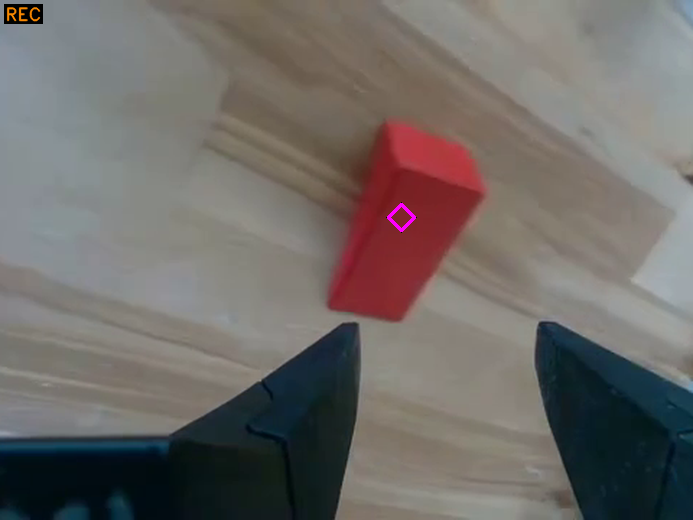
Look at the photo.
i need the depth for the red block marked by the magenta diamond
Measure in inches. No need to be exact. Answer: 6 in
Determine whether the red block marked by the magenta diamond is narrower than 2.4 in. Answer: Yep
